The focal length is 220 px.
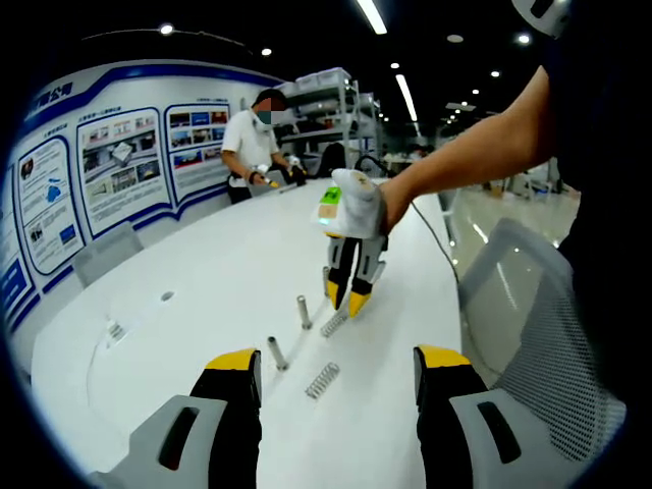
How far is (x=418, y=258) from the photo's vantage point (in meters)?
0.48

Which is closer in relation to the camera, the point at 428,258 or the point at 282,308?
the point at 282,308

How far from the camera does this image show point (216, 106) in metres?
1.90

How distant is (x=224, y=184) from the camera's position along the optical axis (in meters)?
2.38

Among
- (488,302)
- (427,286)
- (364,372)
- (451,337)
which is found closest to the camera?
(364,372)

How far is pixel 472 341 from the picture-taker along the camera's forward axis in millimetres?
282

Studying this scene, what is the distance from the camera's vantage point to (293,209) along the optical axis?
3.186 ft

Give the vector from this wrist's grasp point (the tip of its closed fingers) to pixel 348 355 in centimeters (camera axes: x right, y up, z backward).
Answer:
(1.8, -8.3, -15.2)

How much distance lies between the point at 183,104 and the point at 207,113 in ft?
1.17

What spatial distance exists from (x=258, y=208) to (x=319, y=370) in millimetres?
989

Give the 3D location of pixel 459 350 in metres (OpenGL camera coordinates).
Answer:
(0.179, -0.142, -0.242)

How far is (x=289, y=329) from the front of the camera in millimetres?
319

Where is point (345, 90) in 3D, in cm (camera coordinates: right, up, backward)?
(15.3, 186.5, -201.1)

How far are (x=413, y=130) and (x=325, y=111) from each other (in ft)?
11.09

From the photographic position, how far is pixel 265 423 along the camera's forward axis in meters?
0.18

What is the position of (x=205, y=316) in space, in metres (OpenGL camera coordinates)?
(-0.242, -0.125, -0.346)

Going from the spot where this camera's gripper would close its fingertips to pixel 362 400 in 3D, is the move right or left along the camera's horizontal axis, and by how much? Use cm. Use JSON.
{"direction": "right", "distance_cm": 3.0}

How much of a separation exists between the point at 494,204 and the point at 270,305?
4901mm

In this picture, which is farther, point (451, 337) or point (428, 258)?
point (428, 258)

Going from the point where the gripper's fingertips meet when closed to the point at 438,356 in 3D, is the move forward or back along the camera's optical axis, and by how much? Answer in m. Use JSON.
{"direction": "back", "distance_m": 0.029}

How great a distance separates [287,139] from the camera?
2.33 meters

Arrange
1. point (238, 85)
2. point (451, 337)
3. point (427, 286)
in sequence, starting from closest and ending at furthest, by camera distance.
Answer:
point (451, 337), point (427, 286), point (238, 85)

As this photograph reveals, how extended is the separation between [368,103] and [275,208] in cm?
271.7

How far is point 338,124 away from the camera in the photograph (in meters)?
2.27

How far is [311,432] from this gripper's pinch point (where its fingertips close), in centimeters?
14.9

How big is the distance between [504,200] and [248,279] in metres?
5.64

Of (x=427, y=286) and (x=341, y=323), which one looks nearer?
(x=341, y=323)
